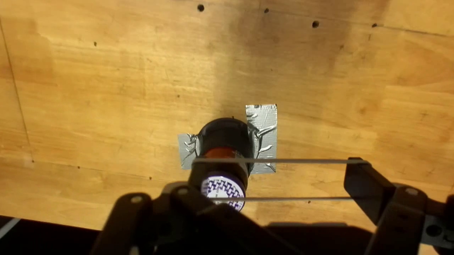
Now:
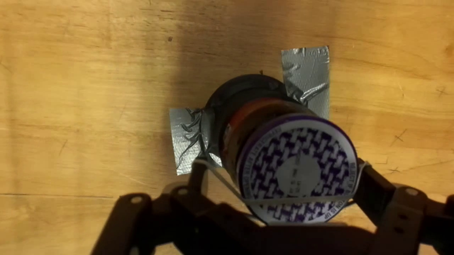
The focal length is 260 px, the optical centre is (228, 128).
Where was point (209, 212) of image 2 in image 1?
on the gripper
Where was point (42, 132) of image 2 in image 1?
[109, 140]
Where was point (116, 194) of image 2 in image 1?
[147, 176]
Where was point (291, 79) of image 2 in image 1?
[252, 122]
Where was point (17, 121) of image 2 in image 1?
[96, 133]
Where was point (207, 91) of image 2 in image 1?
[200, 125]
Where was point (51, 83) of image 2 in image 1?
[113, 115]
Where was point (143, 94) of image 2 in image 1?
[163, 124]
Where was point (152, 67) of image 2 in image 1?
[168, 110]
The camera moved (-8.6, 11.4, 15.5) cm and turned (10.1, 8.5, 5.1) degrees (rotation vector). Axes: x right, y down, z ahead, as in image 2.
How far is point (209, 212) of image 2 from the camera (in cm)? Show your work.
In image 1: it moves with the camera, so can't triangulate
Estimated depth ≈ 9.3 cm
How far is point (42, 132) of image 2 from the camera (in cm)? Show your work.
In image 1: (109, 140)
Lens distortion: small
Corrected for the turn = (109, 140) rotated by (-10.1, -8.5, -5.1) degrees = (58, 204)
Disparity in y = 204 - 132 = 72 px
Pixels from centre = 204 - 128 = 76 px
Depth = (focal length * move down - pixels from centre * move ahead) / disparity = (260 * 11.4 - 76 * 15.5) / 72 = (2964 - 1178) / 72 = 1786 / 72 = 24.8 cm
